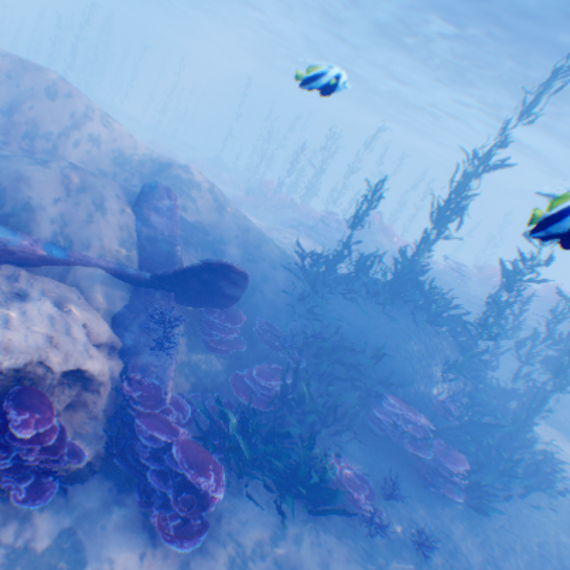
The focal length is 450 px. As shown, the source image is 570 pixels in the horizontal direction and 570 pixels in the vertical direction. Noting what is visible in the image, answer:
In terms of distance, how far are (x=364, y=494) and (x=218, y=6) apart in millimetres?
44325

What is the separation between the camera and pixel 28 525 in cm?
565

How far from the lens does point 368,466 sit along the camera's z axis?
9.71 metres

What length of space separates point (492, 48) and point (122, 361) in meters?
23.9

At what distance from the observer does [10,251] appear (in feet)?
23.5

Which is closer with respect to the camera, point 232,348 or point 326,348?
point 232,348

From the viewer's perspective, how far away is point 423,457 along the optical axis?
33.9 ft

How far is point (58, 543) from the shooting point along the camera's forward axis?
5.72 metres

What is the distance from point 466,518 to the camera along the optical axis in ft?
31.5

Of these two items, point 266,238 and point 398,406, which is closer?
point 398,406

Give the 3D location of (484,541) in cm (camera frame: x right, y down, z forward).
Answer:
(377, 497, 922)

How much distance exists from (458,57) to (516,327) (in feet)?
60.8

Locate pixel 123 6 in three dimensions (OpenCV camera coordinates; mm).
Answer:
(-26259, -44757, 71228)

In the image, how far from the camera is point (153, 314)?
8546mm

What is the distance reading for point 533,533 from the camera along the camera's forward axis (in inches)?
387

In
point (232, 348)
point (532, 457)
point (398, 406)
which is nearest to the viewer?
point (232, 348)

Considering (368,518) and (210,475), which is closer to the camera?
(210,475)

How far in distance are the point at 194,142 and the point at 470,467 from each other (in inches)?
2294

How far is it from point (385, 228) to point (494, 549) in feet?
57.1

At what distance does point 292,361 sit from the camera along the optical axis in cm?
1076

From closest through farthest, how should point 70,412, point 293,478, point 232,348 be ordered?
point 70,412 → point 293,478 → point 232,348

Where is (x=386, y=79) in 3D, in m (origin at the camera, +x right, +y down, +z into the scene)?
(7.94, -16.59, 38.76)

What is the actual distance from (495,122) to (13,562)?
128 feet
